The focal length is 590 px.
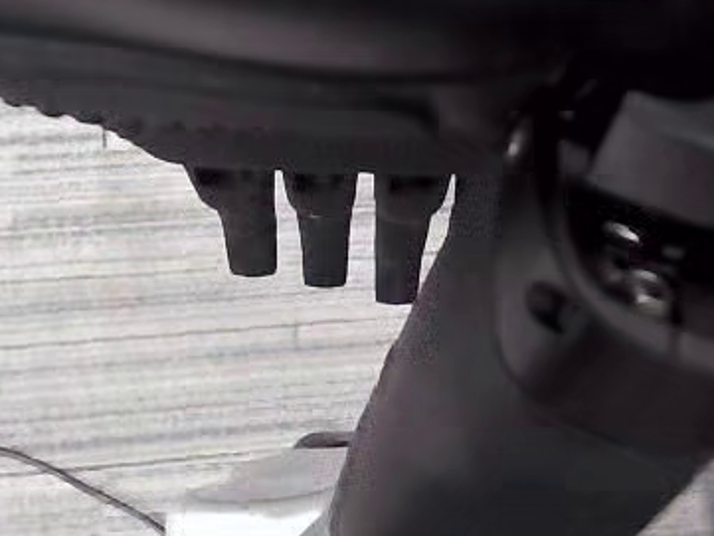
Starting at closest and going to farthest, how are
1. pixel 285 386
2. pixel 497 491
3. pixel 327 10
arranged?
1. pixel 327 10
2. pixel 497 491
3. pixel 285 386

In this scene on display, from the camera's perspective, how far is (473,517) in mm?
79

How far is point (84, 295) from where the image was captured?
0.670 metres

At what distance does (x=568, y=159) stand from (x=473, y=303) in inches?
0.73

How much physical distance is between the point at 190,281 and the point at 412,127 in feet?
2.092

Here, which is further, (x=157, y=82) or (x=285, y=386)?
(x=285, y=386)

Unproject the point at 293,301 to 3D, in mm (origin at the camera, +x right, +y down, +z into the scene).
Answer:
(-68, 38, 651)

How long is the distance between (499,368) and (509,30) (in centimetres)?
3.3

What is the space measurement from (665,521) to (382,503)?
0.637 metres

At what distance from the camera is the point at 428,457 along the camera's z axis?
78mm

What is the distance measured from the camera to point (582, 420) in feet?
0.194

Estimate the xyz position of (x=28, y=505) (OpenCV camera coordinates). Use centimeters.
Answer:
(-33.6, 24.5, 61.8)

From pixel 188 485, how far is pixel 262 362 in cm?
14.3

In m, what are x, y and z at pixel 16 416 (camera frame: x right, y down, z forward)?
(-0.358, 0.158, 0.640)

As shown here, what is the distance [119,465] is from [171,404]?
79mm

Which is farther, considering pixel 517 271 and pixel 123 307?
pixel 123 307

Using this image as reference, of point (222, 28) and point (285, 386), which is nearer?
point (222, 28)

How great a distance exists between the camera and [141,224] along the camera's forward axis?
2.264 ft

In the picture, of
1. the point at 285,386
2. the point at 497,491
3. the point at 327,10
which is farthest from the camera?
the point at 285,386

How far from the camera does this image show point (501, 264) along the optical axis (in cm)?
6.1

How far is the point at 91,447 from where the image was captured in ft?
2.064

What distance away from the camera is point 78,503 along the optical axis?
24.25 inches

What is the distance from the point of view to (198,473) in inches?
24.23
